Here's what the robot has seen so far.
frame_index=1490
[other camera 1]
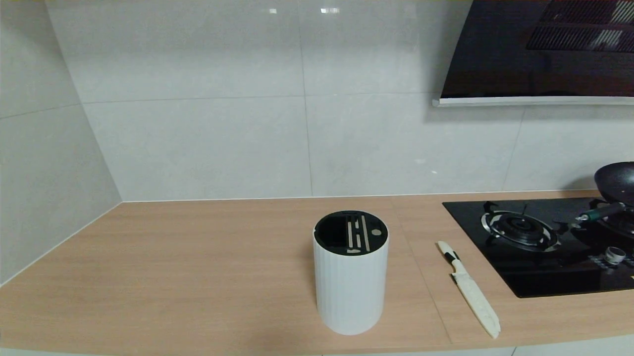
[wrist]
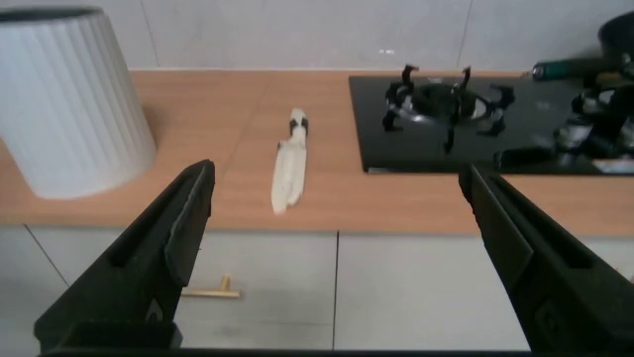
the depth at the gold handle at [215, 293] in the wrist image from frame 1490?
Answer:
479 millimeters
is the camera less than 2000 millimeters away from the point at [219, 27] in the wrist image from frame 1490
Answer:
Yes
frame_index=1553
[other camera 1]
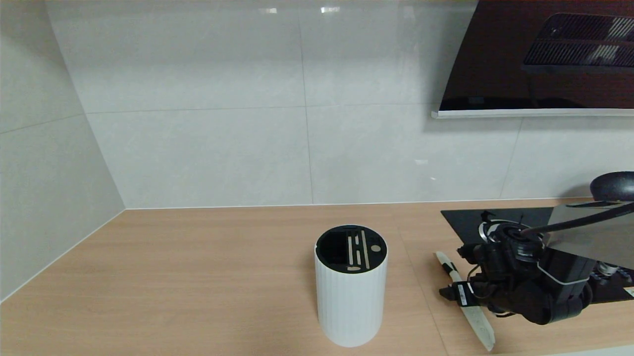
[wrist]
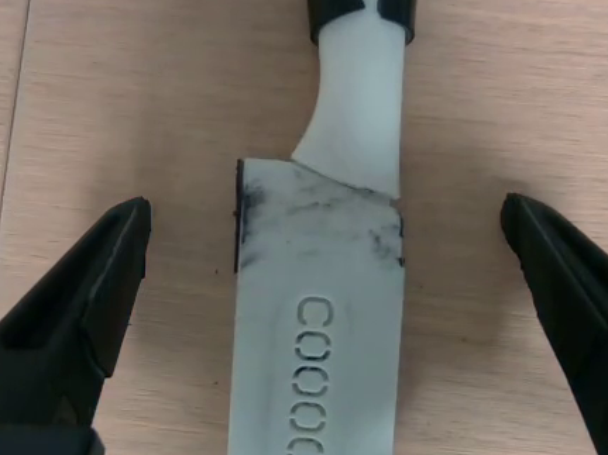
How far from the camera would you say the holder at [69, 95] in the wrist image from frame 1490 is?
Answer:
353 millimeters
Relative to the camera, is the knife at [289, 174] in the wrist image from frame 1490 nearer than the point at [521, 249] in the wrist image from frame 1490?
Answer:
No
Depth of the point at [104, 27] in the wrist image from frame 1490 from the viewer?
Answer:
373 millimeters
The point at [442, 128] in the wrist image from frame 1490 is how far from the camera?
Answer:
537 millimeters
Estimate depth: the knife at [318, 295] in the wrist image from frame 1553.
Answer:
116 millimeters
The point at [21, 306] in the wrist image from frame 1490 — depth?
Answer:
555 millimeters
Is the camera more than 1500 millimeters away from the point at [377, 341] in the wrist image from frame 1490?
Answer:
No
